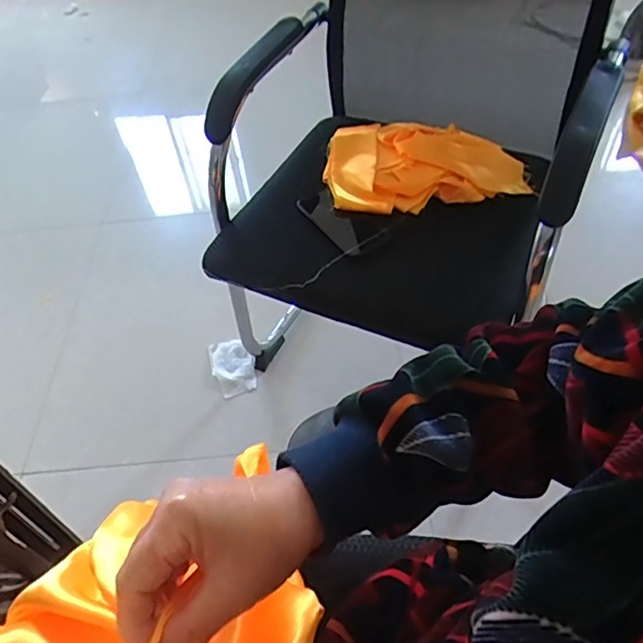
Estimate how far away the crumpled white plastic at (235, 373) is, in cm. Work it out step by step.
Endpoints: (226, 341), (239, 395)
Actual size: about 12.4 cm
Size in pixels = sqrt((239 - 226)^2 + (395 - 341)^2) = 56 px
Focal length: about 570 px
Depth = focal length * actual size / size in pixels = 570 * 12.4 / 56 = 126.2 cm
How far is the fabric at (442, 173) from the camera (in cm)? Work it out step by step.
Endpoints: (323, 169), (523, 168)
Actual size: about 33.5 cm
Size in pixels = sqrt((523 - 323)^2 + (169 - 168)^2) = 200 px
Depth = focal length * actual size / size in pixels = 570 * 33.5 / 200 = 95.5 cm
